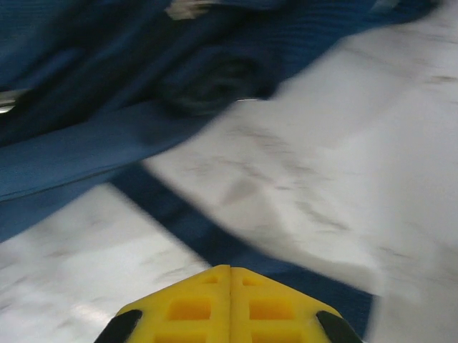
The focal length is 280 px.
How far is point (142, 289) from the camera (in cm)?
16.2
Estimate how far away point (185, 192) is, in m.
0.169
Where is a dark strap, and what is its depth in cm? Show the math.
Position in the image: (202, 235)
Endpoints: (112, 179), (367, 322)
Span in pixels = √((367 − 112)² + (322 − 179)²) = 292 px
Real span ≈ 16.6 cm
Distance = focal length × real span / span in pixels = 280 × 16.6 / 292 = 15.9 cm
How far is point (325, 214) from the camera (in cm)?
15.8
